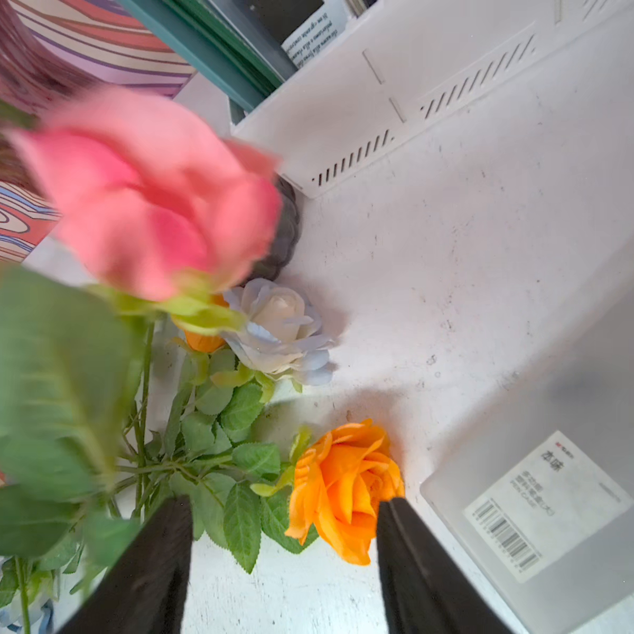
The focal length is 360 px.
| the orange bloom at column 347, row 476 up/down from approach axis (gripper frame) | down by 2.5 inches |
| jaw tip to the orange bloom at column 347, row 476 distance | 3.8 inches |
